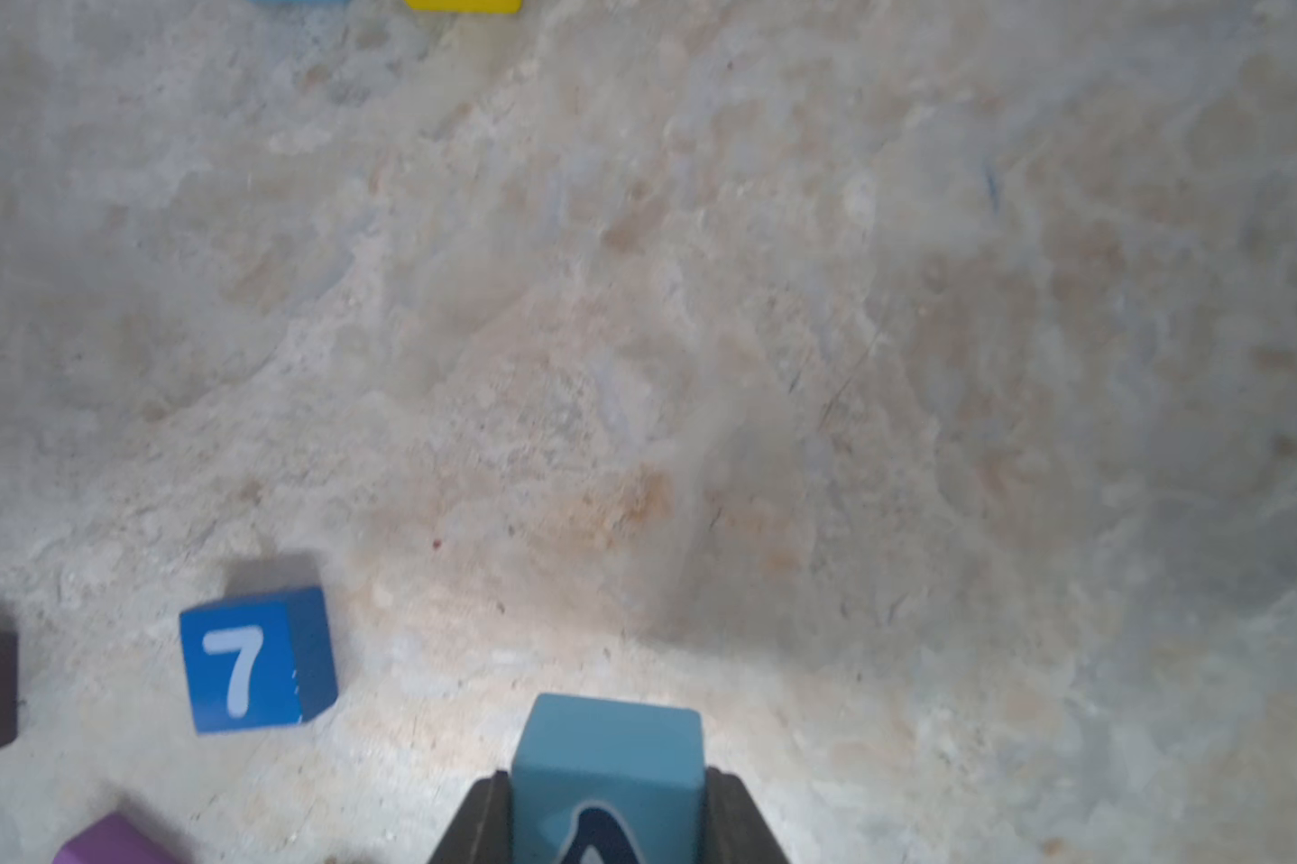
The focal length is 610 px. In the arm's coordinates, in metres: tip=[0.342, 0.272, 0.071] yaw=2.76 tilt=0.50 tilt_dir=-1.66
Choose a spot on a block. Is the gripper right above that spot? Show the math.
Block: pixel (610, 829)
Where the gripper would land: (611, 799)
Gap right in the picture ≈ 0.002 m
Gap up in the picture ≈ 0.003 m
Picture right, in the arm's axes = (cos(yaw), sin(yaw)) = (cos(2.76), sin(2.76)) = (-0.928, 0.372)
Picture up, in the arm's axes = (-sin(yaw), cos(yaw)) = (-0.372, -0.928)
Move = gap right × picture right + gap up × picture up = 0.002 × (-0.928, 0.372) + 0.003 × (-0.372, -0.928) = (-0.003, -0.002) m
Goal = tip + move = (0.342, 0.272) + (-0.003, -0.002) = (0.339, 0.270) m
Length of the move = √((-0.003)² + (-0.002)²) = 0.004 m
Lined up (within 0.02 m)? 0.004 < 0.02, so yes
